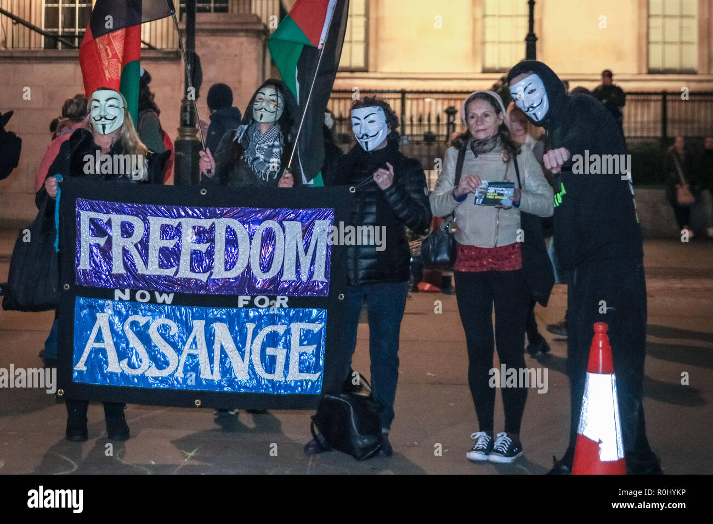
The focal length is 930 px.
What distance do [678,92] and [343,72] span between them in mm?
7864

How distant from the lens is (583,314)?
4582 mm

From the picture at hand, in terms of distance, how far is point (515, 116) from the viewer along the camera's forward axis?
21.2 ft

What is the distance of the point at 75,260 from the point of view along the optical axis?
205 inches

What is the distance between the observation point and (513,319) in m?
5.02

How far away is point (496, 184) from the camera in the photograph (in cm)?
480

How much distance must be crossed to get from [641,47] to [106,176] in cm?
2008

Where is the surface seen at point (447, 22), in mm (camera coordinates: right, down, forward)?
(2236, -5898, 22953)

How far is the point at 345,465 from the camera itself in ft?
16.2

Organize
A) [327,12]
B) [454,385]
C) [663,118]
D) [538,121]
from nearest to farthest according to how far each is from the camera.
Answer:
[538,121], [327,12], [454,385], [663,118]

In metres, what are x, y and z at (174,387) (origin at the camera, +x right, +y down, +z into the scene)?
(-1.00, 0.68, 5.09)

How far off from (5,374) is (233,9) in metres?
12.0

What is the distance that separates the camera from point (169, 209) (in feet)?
16.7

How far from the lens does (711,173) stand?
18406 millimetres

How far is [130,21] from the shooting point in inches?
237

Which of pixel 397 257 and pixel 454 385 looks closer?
pixel 397 257

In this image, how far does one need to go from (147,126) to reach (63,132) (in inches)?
27.7

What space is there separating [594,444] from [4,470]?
9.47 ft

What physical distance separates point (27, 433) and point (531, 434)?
2.93m

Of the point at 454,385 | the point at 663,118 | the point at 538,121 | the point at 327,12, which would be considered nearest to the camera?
the point at 538,121

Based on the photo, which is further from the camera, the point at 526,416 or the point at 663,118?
the point at 663,118

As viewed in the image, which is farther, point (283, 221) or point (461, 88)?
point (461, 88)

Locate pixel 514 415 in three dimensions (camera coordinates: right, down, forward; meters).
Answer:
(0.86, 0.84, 5.08)
